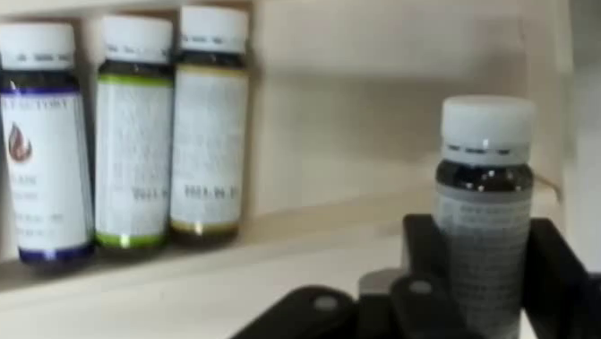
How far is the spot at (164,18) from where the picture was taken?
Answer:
~233mm.
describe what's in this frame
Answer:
A black gripper holds a dark bottle with a white cap and pale label, while three similar bottles stand on a light-colored shelf to the left.
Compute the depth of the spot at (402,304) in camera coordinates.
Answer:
~119mm.
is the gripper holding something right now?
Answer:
Yes, it is.
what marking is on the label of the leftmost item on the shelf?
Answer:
A reddish-brown drop or flame-shaped logo
